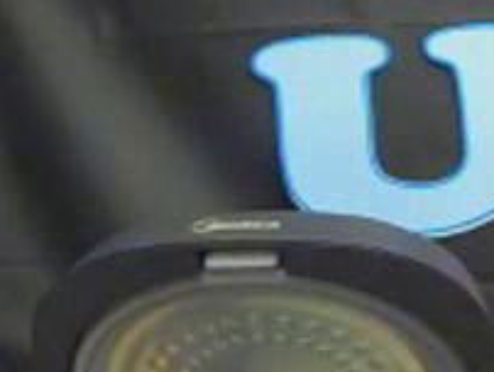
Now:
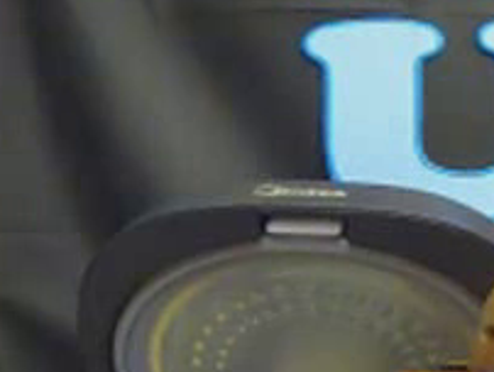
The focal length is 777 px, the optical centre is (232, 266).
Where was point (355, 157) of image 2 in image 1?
[313, 175]
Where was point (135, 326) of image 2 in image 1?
[91, 364]
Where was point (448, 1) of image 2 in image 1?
[392, 12]
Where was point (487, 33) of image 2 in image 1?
[433, 42]
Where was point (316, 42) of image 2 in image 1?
[265, 62]
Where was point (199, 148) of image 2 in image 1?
[156, 174]
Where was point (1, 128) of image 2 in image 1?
out of view
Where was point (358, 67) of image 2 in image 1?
[307, 84]
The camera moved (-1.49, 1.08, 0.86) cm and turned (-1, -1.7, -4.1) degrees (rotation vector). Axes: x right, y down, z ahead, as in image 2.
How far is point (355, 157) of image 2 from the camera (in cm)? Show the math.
Same point in image 1: (313, 175)
Lens distortion: too large to triangulate
Depth by eye: about 91.9 cm
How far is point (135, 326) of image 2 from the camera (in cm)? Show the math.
Same point in image 1: (91, 364)
Lens distortion: too large to triangulate
Depth by eye: about 40.3 cm
